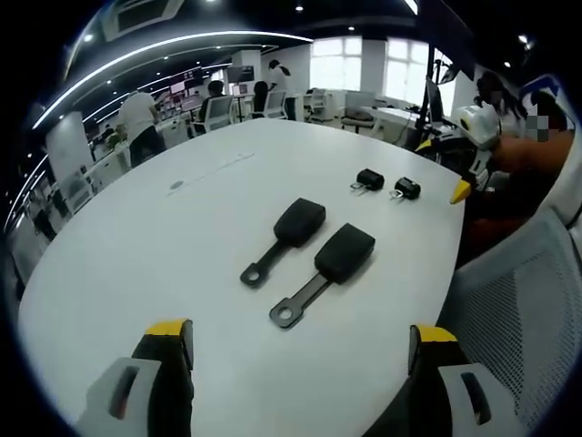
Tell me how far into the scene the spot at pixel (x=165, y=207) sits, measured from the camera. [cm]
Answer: 34.6
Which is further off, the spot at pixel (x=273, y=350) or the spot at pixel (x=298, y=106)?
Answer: spot at pixel (x=298, y=106)
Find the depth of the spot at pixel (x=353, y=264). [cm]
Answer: 22.1
